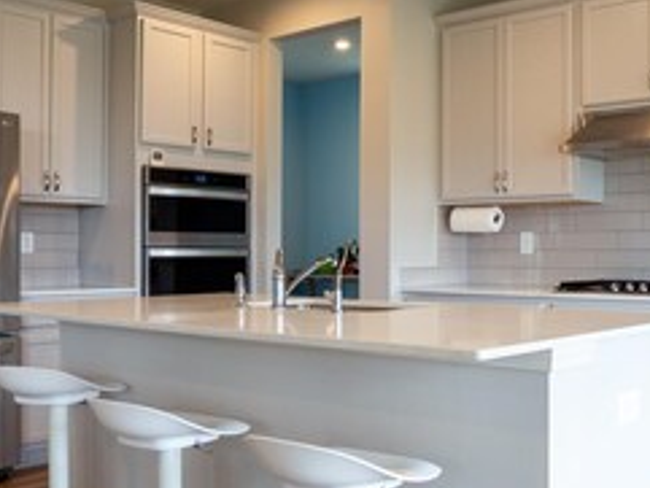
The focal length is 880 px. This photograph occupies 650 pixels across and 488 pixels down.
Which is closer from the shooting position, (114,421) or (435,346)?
(435,346)

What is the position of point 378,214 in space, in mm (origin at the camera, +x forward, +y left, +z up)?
(4817, -312, 159)

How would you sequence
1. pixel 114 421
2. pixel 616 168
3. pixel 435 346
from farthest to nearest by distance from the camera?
pixel 616 168 → pixel 114 421 → pixel 435 346

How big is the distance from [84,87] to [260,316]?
293 centimetres

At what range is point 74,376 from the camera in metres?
3.14

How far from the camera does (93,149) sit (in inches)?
201

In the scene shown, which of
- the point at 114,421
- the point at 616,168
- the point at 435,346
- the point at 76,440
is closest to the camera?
the point at 435,346

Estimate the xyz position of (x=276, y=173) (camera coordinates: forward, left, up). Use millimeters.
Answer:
(5507, 277, 428)

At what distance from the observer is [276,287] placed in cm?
289

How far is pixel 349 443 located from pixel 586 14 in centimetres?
295

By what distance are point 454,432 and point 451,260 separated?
3070 mm

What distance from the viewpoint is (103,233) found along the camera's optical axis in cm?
516

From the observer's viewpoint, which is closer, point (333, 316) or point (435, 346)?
point (435, 346)

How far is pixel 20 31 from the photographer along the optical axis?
15.9ft

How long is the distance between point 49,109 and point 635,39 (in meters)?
3.08

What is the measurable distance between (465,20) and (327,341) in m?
3.40

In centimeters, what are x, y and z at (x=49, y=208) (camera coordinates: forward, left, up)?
(523, 154, 19)

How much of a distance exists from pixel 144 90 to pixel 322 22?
1.07 metres

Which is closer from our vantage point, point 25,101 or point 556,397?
point 556,397

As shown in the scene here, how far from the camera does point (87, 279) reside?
527cm

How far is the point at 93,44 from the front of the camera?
5.14m

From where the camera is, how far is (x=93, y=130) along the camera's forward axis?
510 cm

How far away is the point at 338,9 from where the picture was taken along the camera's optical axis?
505 centimetres
